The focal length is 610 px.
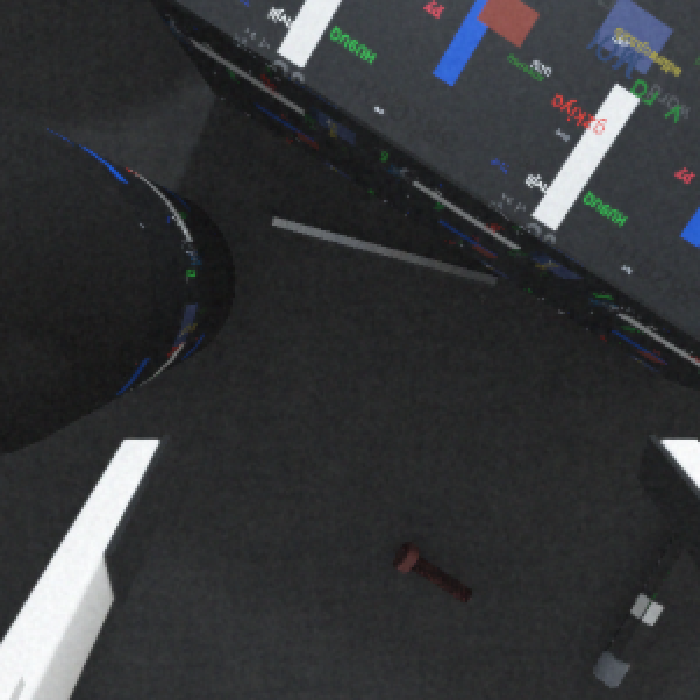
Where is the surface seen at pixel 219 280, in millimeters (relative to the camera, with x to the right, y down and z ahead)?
(-41, -21, 190)

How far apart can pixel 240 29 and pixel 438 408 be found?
143mm

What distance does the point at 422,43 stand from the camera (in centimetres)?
13.2

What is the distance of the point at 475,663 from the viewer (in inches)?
9.47

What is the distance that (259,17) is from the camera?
131mm

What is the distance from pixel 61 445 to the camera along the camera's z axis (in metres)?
0.227

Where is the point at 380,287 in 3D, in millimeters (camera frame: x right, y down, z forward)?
(10, -22, 222)

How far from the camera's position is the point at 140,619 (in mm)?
236

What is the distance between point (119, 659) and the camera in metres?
0.237

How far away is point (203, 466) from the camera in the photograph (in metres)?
0.229

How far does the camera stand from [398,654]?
0.239 metres
